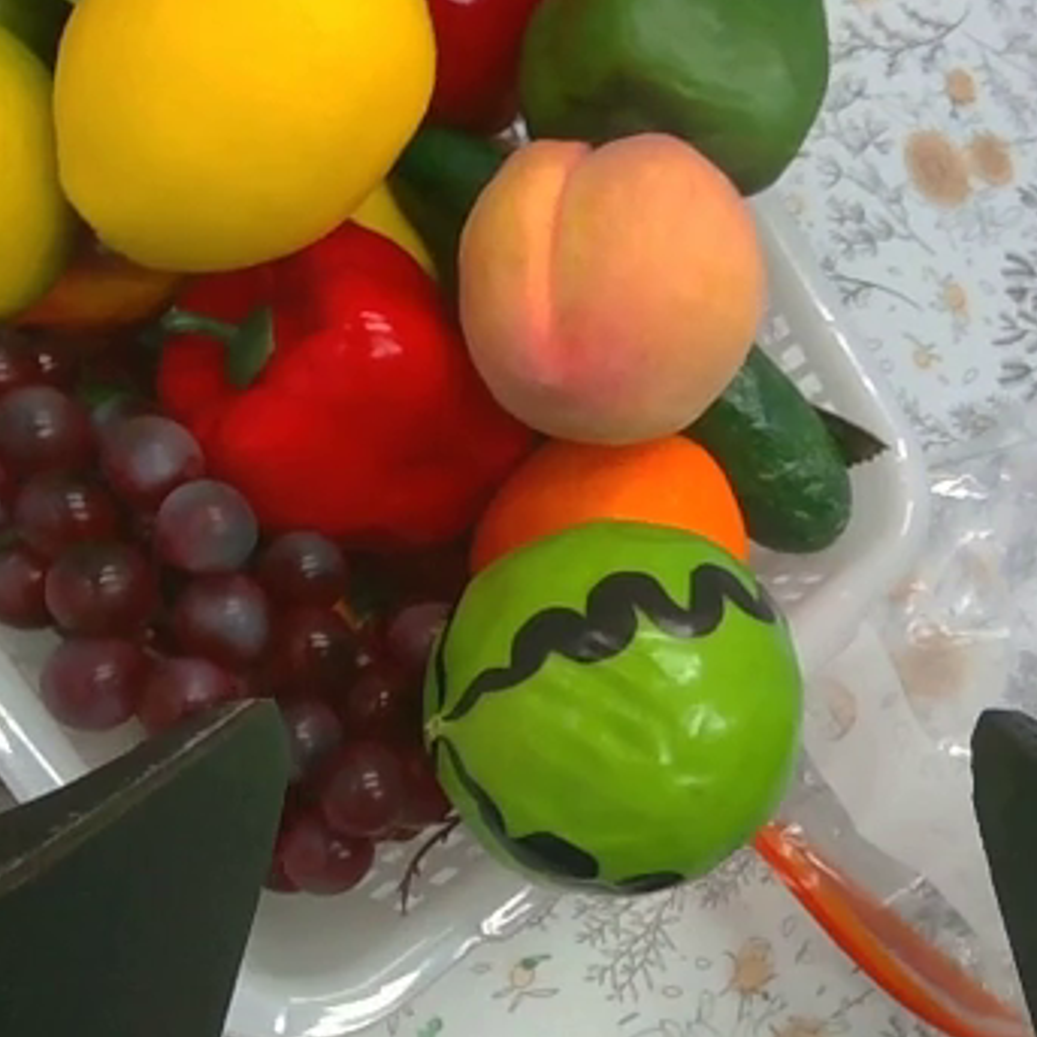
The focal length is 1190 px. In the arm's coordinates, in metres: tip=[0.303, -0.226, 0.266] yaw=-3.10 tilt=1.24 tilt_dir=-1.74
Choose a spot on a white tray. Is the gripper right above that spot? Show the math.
White tray: pixel (334, 962)
Going straight down, the gripper lands at: (329, 828)
Error right in the picture ~ 0.008 m
Error up in the picture ~ -0.027 m
Picture right, in the arm's axes = (cos(yaw), sin(yaw)) = (cos(-3.10), sin(-3.10)) = (-0.999, -0.042)
Picture up, in the arm's axes = (-sin(yaw), cos(yaw)) = (0.042, -0.999)
Move = error right * picture right + error up * picture up = 0.008 * (-0.999, -0.042) + (-0.027) * (0.042, -0.999) = (-0.009, 0.027) m
New position = tip + move = (0.303, -0.226) + (-0.009, 0.027) = (0.294, -0.199) m
Distance to move = sqrt((-0.009)**2 + 0.027**2) = 0.028 m
Lined up (within 0.02 m)? 0.028 >= 0.02, so no
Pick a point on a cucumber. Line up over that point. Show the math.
Cucumber: pixel (775, 448)
Going straight down, the gripper lands at: (329, 828)
Error right in the picture ~ 0.123 m
Error up in the picture ~ 0.117 m
Picture right, in the arm's axes = (cos(yaw), sin(yaw)) = (cos(-3.10), sin(-3.10)) = (-0.999, -0.042)
Picture up, in the arm's axes = (-sin(yaw), cos(yaw)) = (0.042, -0.999)
Move = error right * picture right + error up * picture up = 0.123 * (-0.999, -0.042) + 0.117 * (0.042, -0.999) = (-0.118, -0.122) m
New position = tip + move = (0.303, -0.226) + (-0.118, -0.122) = (0.185, -0.348) m
Distance to move = sqrt((-0.118)**2 + (-0.122)**2) = 0.170 m
Already lined up (within 0.02 m)? 0.170 >= 0.02, so no
